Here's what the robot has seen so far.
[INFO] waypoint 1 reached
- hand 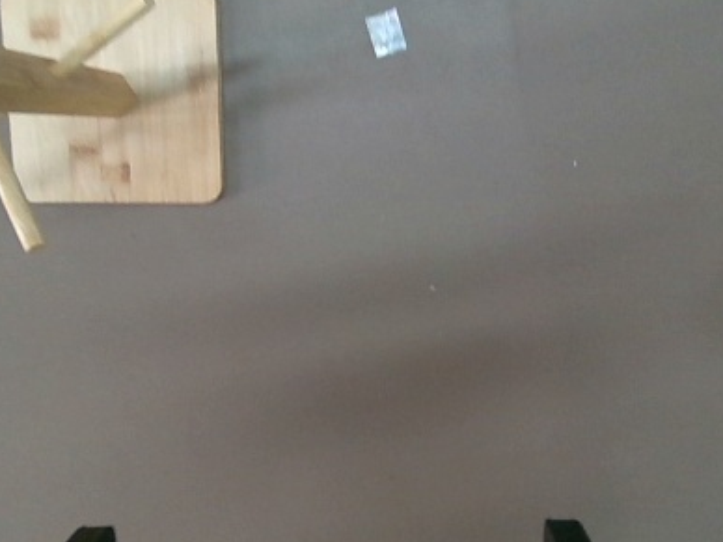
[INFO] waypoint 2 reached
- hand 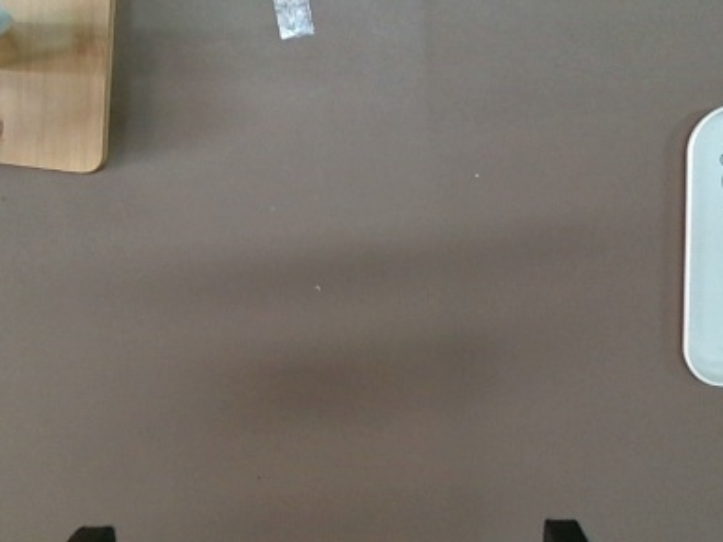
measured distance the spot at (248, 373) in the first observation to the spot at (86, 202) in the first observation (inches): 7.3
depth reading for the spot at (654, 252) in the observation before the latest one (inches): 22.0
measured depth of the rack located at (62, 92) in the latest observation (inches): 20.1
